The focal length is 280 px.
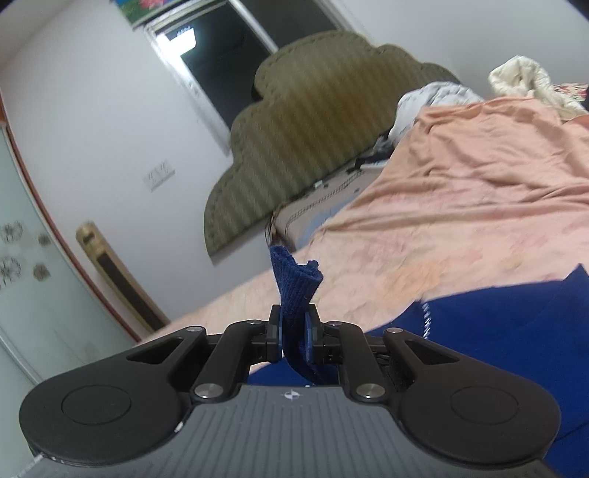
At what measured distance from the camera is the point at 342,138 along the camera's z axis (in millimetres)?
1456

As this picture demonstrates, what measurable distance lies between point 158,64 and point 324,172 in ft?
3.835

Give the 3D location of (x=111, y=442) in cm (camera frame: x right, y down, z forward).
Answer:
(-3.5, 3.8, 3.2)

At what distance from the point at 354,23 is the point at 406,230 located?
5.513ft

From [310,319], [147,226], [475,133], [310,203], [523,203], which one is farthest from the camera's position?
[147,226]

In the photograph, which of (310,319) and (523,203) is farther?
(523,203)

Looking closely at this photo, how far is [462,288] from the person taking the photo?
284 mm

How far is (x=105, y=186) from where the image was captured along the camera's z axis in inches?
49.18

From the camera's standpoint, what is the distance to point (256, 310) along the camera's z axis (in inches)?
21.41

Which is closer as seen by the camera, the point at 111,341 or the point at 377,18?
the point at 111,341

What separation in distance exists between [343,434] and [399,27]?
221.6 cm

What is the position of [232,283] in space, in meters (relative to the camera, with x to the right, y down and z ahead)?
(-0.345, 0.250, 1.508)

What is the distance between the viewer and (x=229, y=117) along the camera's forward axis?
1.397 meters

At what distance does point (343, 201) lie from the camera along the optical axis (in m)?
0.988

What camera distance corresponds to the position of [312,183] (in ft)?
4.813

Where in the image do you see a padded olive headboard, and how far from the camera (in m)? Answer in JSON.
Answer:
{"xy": [313, 139], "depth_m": 1.420}

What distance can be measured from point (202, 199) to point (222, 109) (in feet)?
1.712

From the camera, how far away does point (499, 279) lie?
0.252 meters
